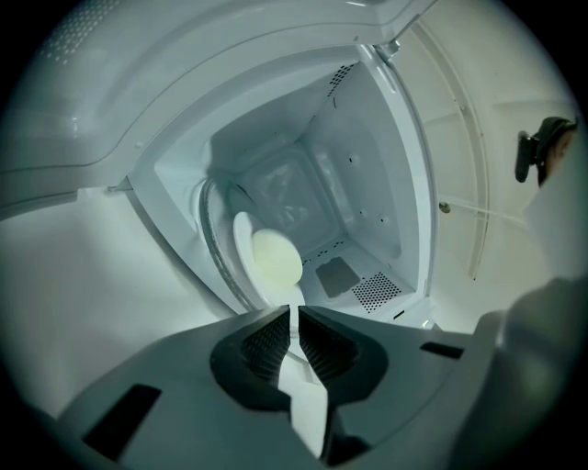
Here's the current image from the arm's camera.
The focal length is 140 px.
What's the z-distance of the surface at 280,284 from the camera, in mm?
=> 157 mm
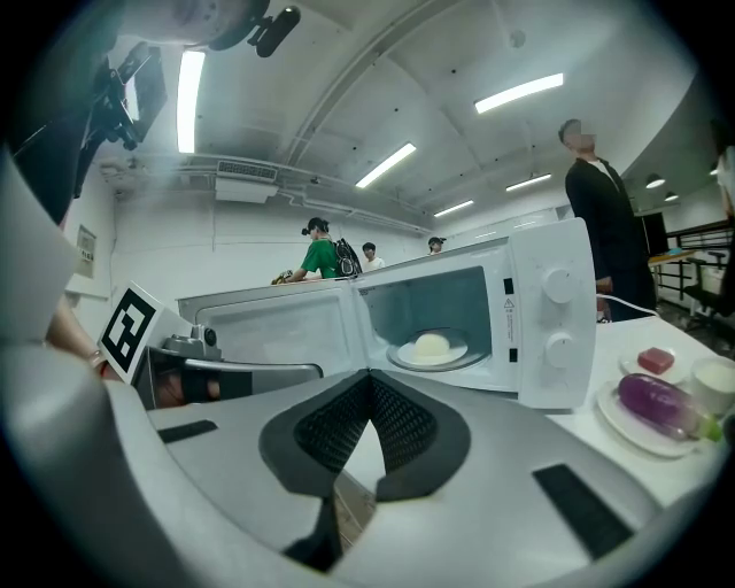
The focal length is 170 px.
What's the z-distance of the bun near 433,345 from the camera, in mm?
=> 337 mm
